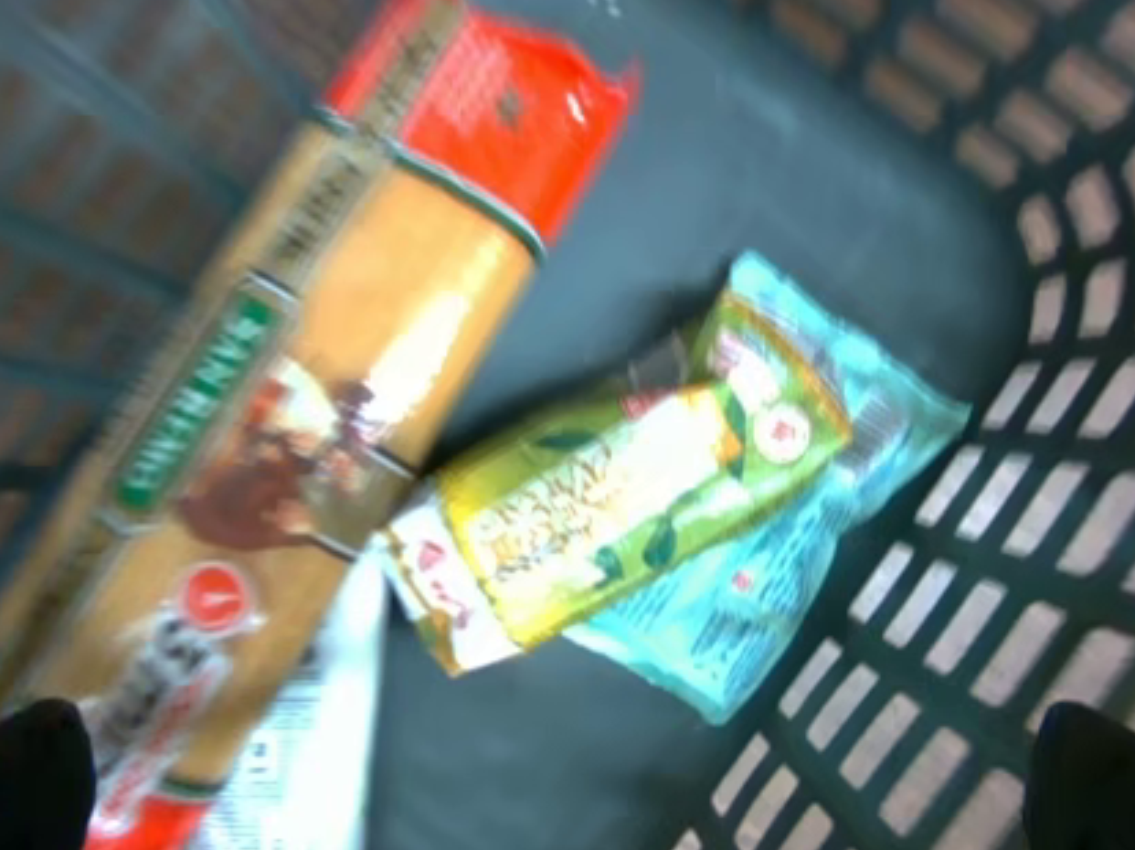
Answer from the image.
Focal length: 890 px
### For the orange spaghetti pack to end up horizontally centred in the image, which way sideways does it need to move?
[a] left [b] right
b

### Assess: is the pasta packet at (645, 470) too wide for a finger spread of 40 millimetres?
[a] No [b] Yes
b

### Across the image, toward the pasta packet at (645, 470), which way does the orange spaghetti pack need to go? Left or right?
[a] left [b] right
b

